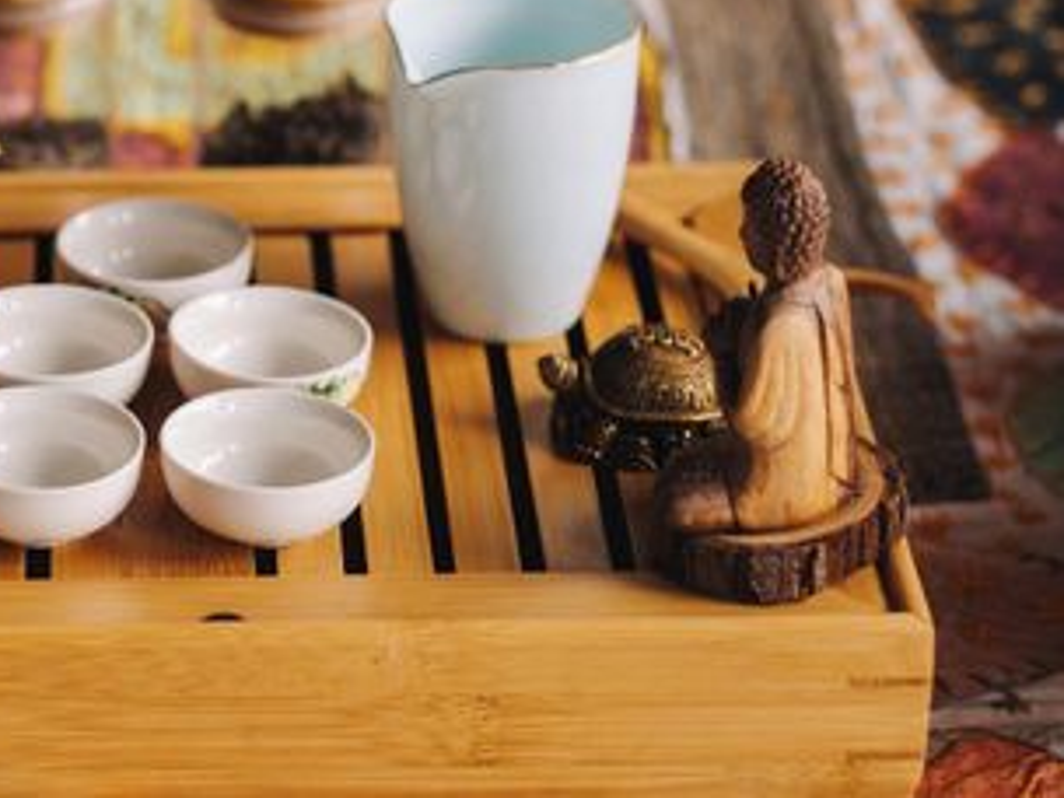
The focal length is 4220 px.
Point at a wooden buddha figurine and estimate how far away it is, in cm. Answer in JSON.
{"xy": [782, 421], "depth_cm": 98.6}
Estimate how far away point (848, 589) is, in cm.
99.8
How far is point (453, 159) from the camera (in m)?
1.085
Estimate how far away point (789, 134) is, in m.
1.456
